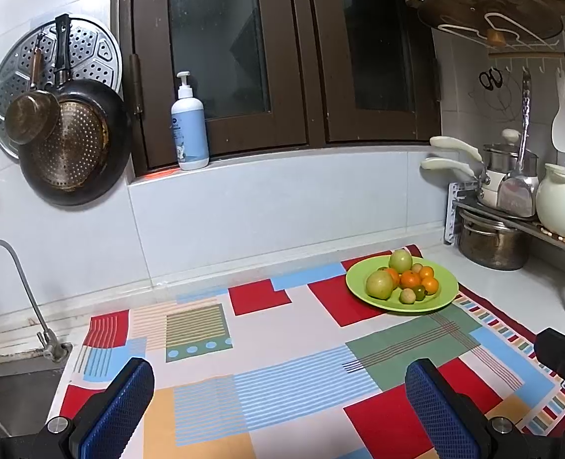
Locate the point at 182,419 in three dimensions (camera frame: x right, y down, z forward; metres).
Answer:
(-0.122, 0.224, 0.300)

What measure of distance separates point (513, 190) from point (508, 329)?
0.980 feet

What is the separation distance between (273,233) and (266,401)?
34.8 centimetres

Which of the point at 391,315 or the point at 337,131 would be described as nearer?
the point at 391,315

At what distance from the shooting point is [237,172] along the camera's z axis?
55.6cm

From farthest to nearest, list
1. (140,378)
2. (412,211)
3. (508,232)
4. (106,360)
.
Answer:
(412,211)
(508,232)
(106,360)
(140,378)

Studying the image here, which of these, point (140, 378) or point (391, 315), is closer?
point (140, 378)

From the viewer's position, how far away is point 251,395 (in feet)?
1.110

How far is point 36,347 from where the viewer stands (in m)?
0.439

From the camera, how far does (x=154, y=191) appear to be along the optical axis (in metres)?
0.517

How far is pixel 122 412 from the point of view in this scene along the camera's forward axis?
2.84 inches

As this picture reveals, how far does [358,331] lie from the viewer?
17.42 inches

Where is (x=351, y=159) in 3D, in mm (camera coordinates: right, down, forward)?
(142, -149, 615)

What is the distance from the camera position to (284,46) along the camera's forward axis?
573mm

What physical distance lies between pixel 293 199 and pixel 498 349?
18.00 inches

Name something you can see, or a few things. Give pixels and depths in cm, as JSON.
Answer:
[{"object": "colourful patchwork cloth", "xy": [283, 383], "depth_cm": 35.5}, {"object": "green plate", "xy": [442, 301], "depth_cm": 46.4}]

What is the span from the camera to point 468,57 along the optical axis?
0.598 meters

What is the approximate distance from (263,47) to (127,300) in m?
0.586
